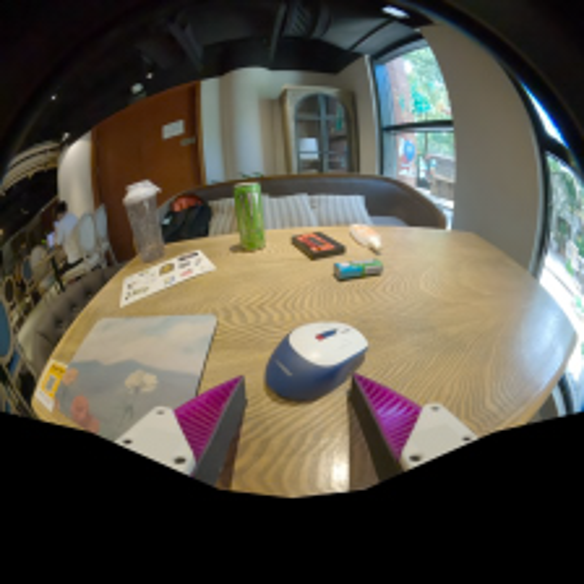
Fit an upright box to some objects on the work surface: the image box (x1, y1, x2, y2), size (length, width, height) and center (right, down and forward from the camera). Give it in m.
1. blue and white computer mouse: [266, 323, 368, 402], [0.098, 0.058, 0.037], [0.025, 0.066, 0.210] m

